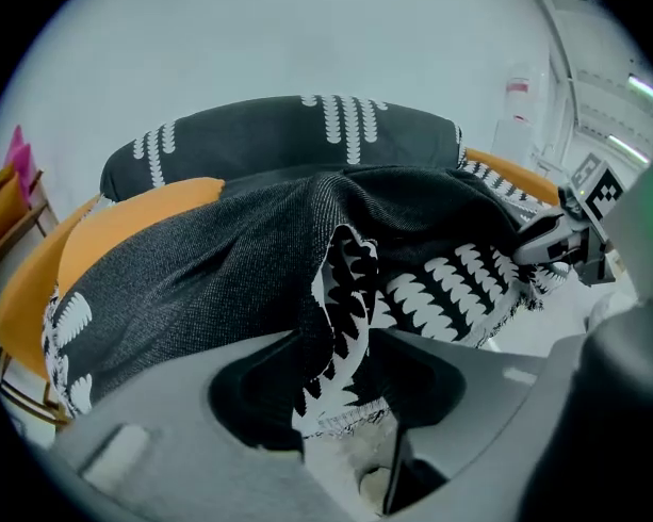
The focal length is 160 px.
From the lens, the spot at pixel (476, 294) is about 0.17 m away.
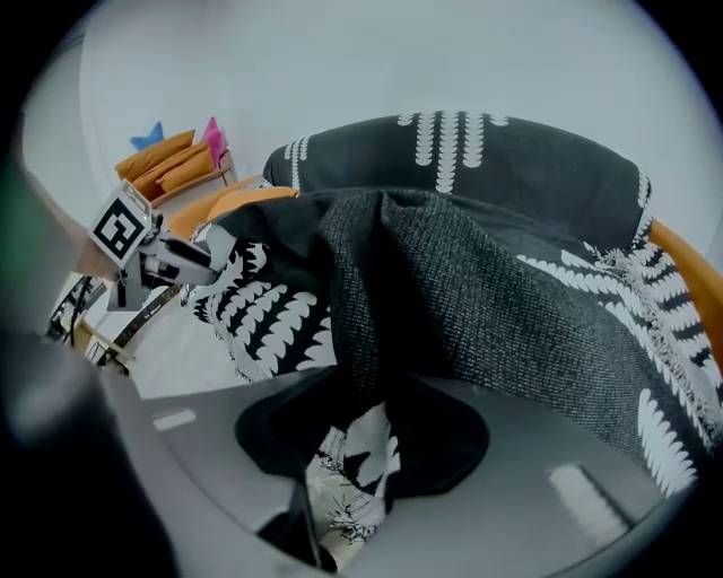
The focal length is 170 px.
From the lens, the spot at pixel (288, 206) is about 0.24 m away.
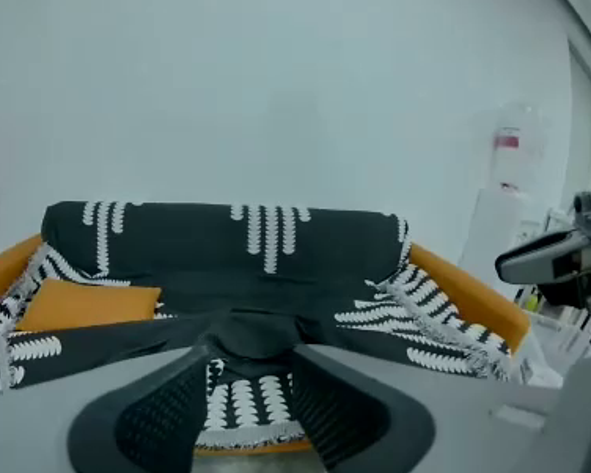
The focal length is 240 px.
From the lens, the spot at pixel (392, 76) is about 0.89 m away.
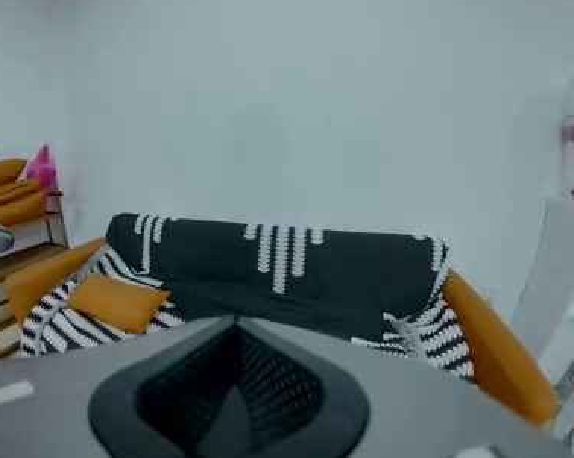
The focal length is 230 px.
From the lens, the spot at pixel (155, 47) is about 0.76 m away.
